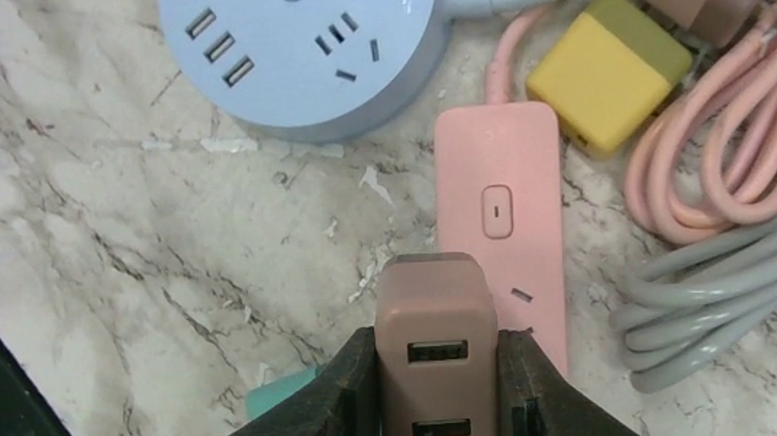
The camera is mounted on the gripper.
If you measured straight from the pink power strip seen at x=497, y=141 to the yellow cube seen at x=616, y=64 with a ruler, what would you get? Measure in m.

0.048 m

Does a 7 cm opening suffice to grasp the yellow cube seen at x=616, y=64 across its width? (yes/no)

yes

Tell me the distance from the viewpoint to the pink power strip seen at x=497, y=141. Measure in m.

0.218 m

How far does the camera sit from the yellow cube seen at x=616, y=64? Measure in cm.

21.2 cm

